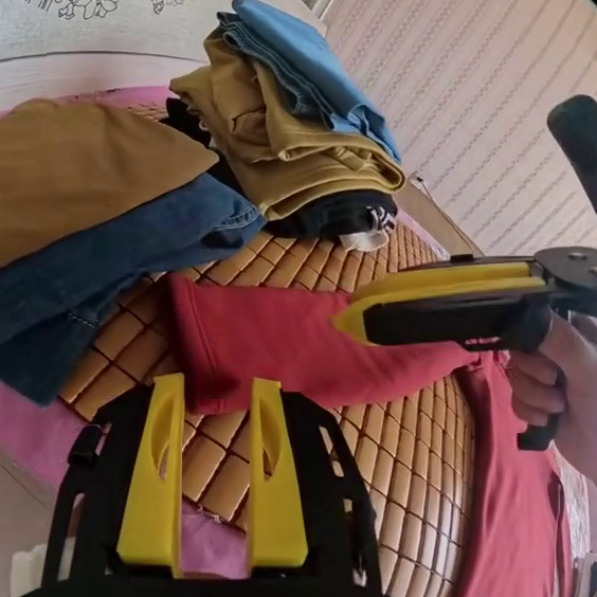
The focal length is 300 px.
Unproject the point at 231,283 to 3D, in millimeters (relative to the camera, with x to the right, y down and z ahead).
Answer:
(-63, -16, 283)

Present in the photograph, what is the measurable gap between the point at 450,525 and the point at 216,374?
28.9 cm

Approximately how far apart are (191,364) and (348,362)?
153 mm

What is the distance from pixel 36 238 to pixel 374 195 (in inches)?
15.09

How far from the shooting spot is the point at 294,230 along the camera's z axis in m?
0.367

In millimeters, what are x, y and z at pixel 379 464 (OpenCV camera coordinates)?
(79, 140, 238)

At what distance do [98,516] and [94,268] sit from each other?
0.156 meters

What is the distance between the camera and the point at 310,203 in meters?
0.353

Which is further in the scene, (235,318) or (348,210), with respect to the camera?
(348,210)

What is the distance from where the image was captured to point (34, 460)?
11.7 cm

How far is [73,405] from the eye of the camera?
0.136 m

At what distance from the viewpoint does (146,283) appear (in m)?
0.228

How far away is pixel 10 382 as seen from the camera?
0.108 metres

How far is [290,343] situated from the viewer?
0.252 m

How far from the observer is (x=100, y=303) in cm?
15.9

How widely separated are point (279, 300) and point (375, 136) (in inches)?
9.43

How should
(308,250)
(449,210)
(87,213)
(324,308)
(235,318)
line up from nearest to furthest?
(87,213) < (235,318) < (324,308) < (308,250) < (449,210)

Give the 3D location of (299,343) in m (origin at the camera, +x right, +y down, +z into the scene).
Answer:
(0.001, 0.038, 0.258)

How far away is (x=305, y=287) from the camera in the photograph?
1.124ft

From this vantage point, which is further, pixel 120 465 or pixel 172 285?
pixel 172 285

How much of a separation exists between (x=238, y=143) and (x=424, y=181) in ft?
5.747

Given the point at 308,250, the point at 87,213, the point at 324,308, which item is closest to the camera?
the point at 87,213

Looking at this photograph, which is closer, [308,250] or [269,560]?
[269,560]
